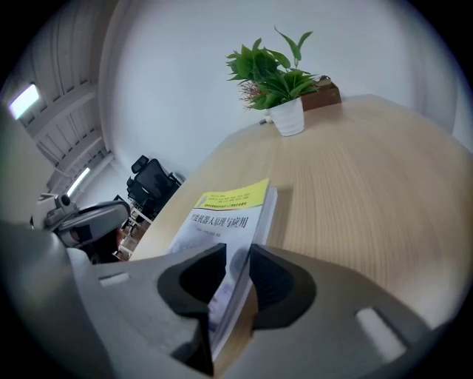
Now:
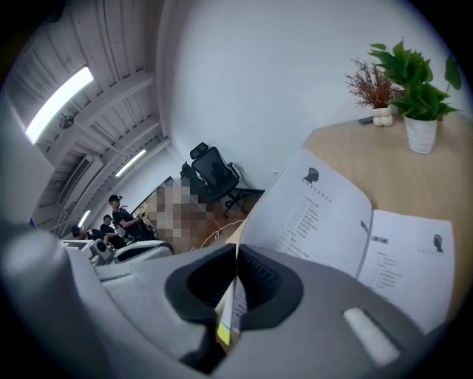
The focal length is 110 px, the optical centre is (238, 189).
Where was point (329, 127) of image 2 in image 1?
[237, 132]
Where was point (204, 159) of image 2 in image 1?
[146, 172]
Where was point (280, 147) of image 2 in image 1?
[207, 154]
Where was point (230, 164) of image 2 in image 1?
[171, 174]
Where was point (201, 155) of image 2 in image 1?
[142, 168]
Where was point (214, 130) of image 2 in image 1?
[152, 143]
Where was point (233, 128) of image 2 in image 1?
[167, 140]
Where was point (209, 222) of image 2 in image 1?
hidden
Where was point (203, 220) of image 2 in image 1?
hidden
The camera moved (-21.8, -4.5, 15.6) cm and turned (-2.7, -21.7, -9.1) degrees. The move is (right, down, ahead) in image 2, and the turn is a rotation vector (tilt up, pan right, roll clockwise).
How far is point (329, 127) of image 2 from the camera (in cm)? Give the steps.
Match in image 1: (237, 132)
Lens distortion: too large to triangulate
Depth by eye: about 51.6 cm
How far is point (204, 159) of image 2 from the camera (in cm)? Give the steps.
Match in image 1: (146, 172)
Lens distortion: too large to triangulate
Depth by eye: about 179.5 cm
